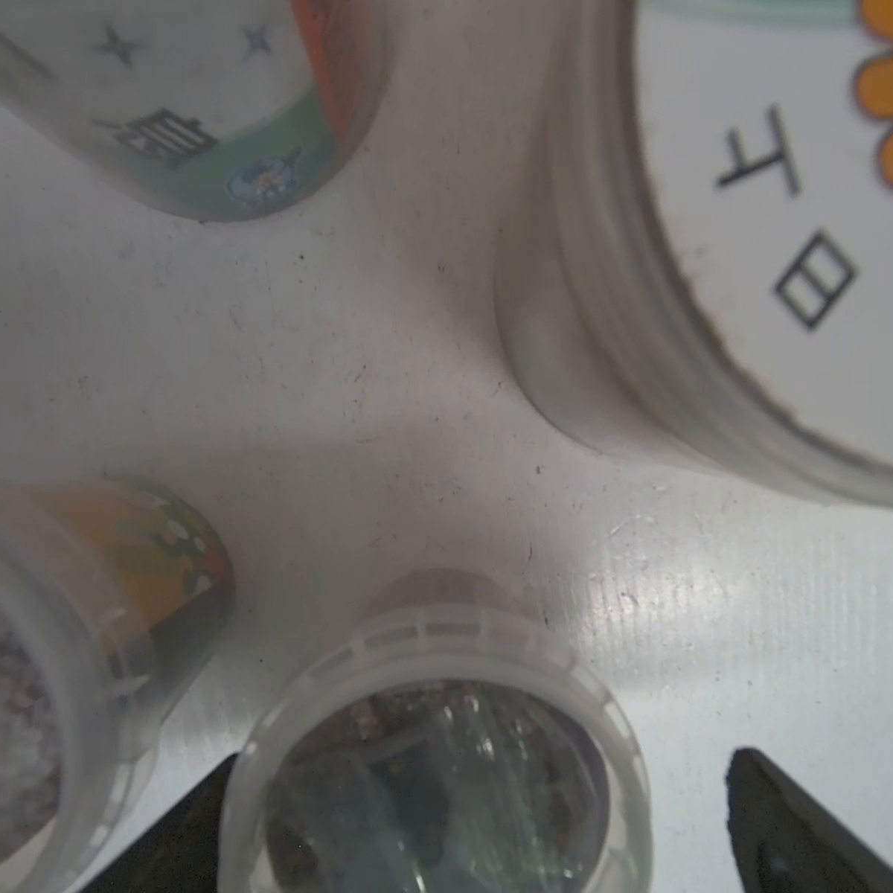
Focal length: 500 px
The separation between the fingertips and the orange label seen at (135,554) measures 0.072 metres.
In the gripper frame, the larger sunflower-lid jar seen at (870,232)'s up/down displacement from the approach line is 0.086 metres up.
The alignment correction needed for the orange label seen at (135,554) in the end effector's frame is 0.062 metres left and 0.035 metres up.
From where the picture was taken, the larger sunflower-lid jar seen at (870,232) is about 0.048 metres away.
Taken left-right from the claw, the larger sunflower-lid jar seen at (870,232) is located 0.038 metres right.
